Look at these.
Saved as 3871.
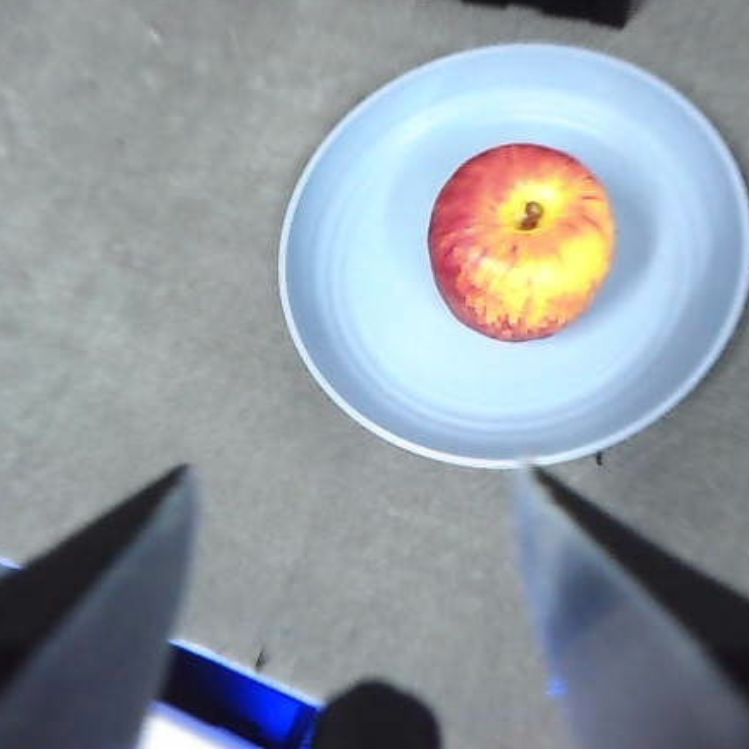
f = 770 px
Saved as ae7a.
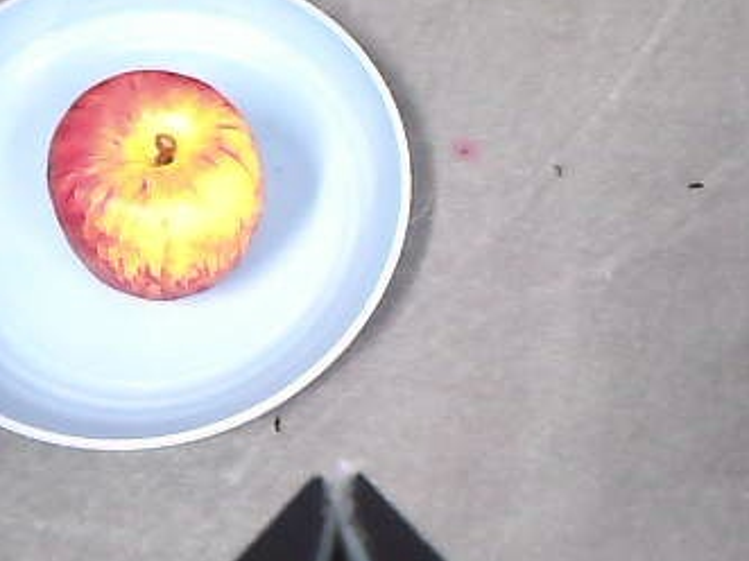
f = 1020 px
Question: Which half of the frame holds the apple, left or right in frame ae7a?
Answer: left

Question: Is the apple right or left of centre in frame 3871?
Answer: right

